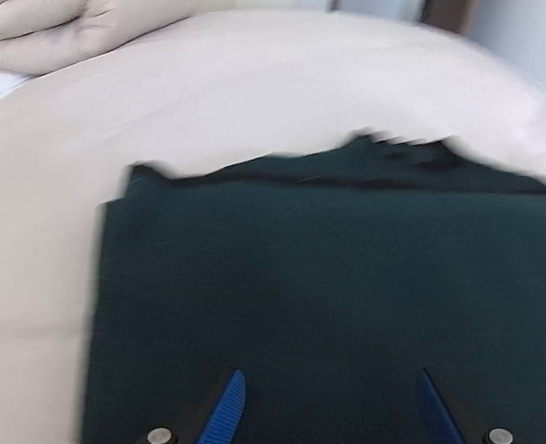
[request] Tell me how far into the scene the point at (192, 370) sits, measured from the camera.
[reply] 120 mm
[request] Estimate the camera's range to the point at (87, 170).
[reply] 254 mm
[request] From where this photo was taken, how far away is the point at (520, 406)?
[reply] 101 mm
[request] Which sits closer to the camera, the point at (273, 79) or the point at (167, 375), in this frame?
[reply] the point at (167, 375)
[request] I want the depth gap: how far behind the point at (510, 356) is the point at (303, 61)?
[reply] 343 mm
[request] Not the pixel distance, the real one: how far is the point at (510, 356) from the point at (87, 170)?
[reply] 328 mm
